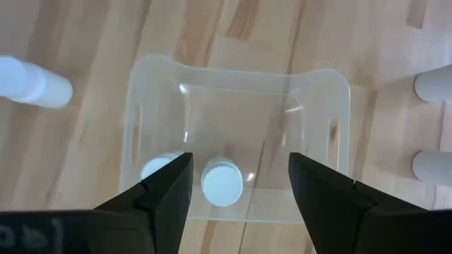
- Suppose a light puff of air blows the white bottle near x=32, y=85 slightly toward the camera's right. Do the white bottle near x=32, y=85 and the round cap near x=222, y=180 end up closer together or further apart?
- closer together
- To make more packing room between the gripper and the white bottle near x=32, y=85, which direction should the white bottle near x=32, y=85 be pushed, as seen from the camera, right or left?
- left
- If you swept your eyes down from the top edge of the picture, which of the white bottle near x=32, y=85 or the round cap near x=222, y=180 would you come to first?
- the white bottle
